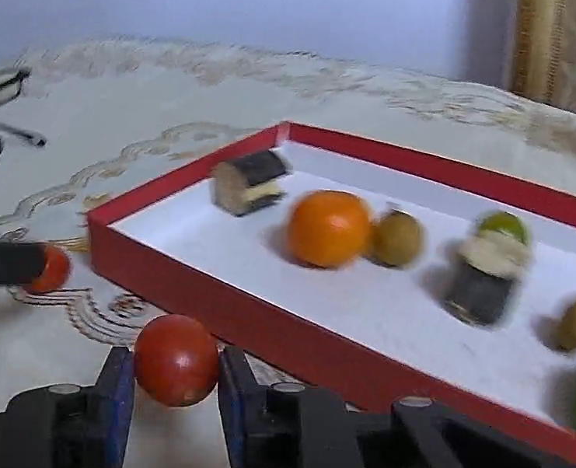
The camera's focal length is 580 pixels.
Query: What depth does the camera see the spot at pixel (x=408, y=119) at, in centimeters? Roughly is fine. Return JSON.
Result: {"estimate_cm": 54}
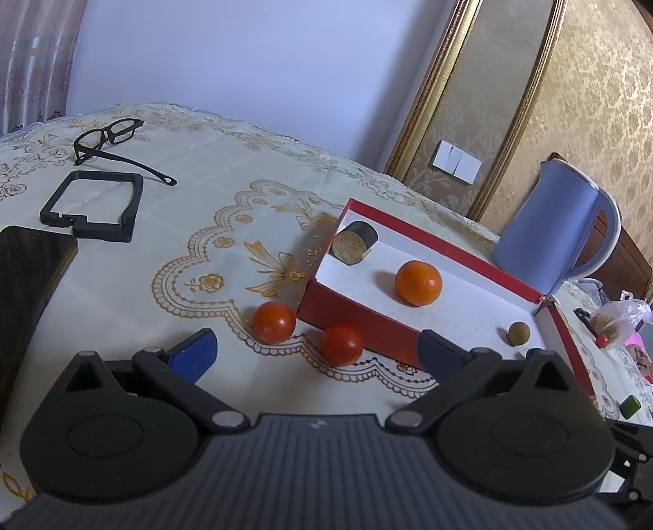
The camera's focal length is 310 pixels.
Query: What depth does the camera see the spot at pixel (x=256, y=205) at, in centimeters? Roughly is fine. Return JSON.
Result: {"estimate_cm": 32}
